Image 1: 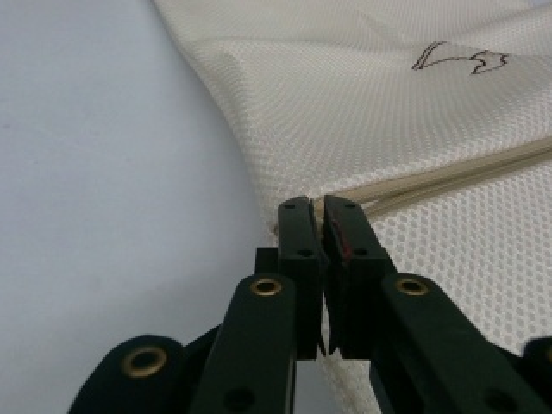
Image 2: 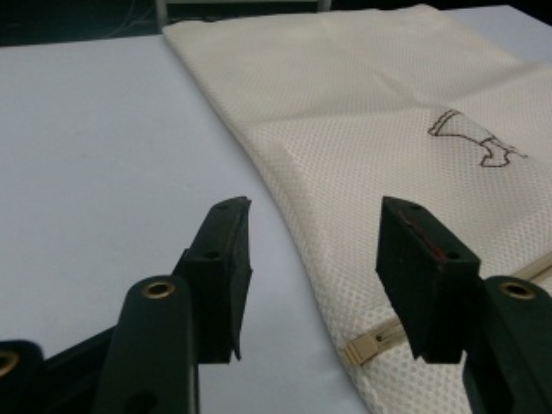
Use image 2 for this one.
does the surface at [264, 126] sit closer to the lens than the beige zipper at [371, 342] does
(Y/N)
N.
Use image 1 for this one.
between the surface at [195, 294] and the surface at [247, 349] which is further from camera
surface at [195, 294]
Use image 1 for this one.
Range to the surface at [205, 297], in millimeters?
184
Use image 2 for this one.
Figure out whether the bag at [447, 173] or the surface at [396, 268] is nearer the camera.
surface at [396, 268]
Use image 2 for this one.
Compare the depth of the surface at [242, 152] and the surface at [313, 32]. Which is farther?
surface at [313, 32]
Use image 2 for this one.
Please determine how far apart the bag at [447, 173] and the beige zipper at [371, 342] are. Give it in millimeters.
167
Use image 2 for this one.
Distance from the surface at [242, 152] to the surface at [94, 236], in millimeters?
119
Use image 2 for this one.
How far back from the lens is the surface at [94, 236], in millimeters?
221
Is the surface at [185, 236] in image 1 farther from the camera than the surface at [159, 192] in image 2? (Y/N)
N.
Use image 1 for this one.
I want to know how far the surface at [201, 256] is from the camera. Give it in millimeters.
197
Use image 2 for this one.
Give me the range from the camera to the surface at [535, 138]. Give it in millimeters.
334
